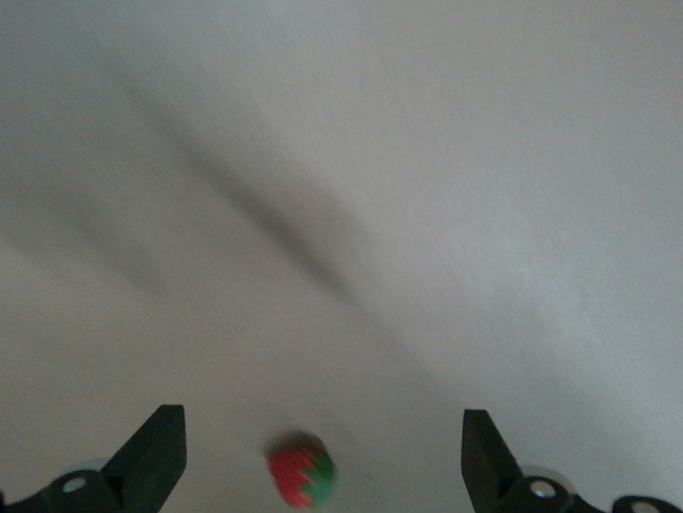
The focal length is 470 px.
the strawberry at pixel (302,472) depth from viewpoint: 0.258 m
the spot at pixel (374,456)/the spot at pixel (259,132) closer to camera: the spot at pixel (259,132)
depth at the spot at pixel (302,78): 0.213 m
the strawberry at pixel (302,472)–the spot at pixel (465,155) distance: 0.188 m
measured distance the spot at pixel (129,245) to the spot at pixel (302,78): 0.115 m
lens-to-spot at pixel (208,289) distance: 0.238 m
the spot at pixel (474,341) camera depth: 0.248 m
